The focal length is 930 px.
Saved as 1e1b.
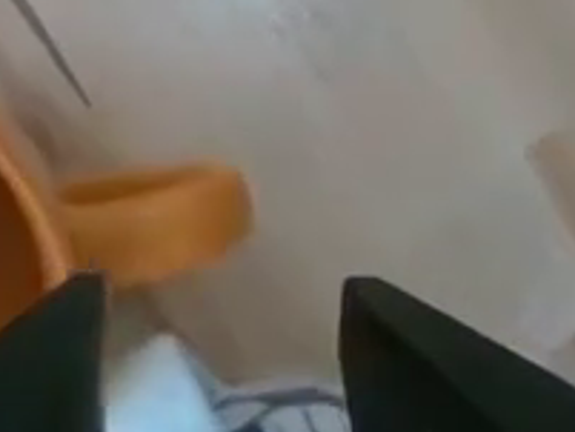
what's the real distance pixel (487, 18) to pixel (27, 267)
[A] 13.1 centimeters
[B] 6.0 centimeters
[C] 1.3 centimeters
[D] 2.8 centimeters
[A] 13.1 centimeters

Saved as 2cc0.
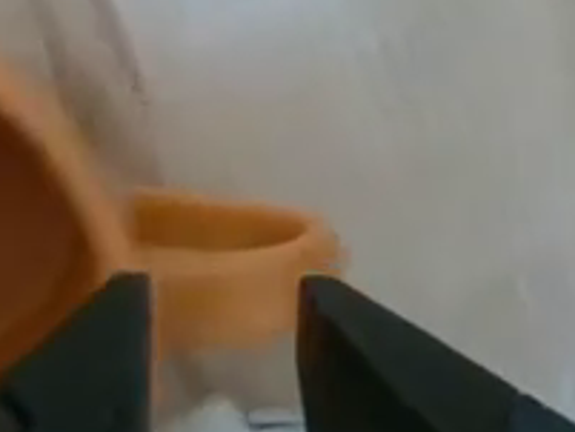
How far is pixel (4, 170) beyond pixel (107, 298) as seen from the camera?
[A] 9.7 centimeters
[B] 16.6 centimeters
[A] 9.7 centimeters

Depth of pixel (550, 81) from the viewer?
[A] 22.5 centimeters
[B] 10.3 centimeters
[A] 22.5 centimeters

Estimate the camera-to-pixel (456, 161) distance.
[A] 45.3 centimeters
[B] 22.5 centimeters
[B] 22.5 centimeters

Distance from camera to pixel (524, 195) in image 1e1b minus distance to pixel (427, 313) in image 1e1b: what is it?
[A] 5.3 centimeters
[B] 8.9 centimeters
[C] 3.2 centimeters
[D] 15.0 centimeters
[D] 15.0 centimeters

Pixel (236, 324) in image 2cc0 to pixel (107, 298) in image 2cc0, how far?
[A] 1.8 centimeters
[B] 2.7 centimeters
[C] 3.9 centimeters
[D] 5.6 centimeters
[C] 3.9 centimeters

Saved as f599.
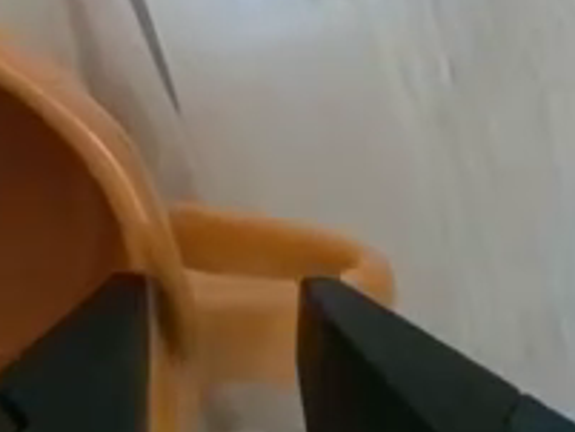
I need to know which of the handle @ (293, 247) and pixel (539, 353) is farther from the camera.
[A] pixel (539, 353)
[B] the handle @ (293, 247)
[A] pixel (539, 353)

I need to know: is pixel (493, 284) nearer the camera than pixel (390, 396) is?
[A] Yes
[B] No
[B] No

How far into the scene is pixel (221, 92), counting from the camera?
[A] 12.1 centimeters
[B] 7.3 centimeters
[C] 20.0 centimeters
[C] 20.0 centimeters

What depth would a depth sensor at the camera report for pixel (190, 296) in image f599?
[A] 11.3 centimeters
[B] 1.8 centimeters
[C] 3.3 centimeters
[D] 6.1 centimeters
[A] 11.3 centimeters

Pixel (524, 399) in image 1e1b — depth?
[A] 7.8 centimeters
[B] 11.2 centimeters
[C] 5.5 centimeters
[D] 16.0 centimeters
[A] 7.8 centimeters

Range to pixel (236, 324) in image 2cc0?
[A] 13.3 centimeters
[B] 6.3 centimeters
[A] 13.3 centimeters

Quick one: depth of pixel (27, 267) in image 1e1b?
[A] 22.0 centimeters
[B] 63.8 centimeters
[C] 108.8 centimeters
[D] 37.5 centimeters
[A] 22.0 centimeters

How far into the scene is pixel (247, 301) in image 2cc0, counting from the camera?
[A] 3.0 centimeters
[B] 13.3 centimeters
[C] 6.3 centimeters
[B] 13.3 centimeters

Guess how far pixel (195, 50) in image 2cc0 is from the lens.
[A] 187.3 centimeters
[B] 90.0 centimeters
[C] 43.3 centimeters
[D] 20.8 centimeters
[D] 20.8 centimeters

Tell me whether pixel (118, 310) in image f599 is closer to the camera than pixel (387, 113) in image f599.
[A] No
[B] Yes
[B] Yes

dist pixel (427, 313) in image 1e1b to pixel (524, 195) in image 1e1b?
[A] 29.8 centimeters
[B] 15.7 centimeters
[B] 15.7 centimeters

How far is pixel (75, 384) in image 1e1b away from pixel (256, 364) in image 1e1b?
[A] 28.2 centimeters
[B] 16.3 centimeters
[B] 16.3 centimeters

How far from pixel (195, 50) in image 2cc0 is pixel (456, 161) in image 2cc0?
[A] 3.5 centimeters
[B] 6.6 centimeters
[B] 6.6 centimeters

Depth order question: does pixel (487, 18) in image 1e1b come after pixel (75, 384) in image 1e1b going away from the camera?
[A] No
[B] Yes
[B] Yes

